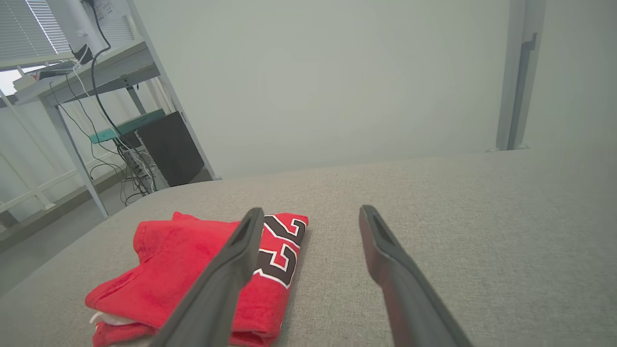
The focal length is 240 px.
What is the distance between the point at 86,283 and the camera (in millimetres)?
364

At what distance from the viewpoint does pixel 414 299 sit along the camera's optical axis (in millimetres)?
65

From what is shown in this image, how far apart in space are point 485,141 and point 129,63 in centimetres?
120.3

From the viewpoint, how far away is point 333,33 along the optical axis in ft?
2.031

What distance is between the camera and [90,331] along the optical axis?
27.4 cm

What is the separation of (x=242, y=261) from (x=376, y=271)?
0.157 ft

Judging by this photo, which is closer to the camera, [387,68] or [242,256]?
[242,256]

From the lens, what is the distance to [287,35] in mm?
653

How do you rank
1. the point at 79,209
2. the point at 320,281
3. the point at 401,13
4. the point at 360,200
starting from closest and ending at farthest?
the point at 320,281 < the point at 360,200 < the point at 401,13 < the point at 79,209

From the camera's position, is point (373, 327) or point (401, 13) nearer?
point (373, 327)

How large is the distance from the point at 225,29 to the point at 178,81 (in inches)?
10.64

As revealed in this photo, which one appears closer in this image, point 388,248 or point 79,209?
point 388,248

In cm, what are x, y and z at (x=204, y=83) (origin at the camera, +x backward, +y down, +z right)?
(-80.1, -37.3, -35.2)

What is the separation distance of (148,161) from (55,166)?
3.544ft

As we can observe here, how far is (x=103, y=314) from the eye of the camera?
0.227 metres

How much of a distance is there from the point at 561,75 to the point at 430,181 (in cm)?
52.2

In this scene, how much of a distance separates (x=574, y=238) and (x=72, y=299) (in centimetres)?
61.3

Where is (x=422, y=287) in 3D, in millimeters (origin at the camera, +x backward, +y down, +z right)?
(-67, 27, 32)

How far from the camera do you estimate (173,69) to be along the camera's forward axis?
2.648 feet

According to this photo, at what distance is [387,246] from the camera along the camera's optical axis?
0.084 meters

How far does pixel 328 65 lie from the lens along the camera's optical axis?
662 millimetres

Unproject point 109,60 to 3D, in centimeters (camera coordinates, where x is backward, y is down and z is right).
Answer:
(-82.3, -47.6, -71.1)

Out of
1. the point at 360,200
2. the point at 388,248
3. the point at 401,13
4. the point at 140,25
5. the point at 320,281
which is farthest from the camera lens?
the point at 140,25
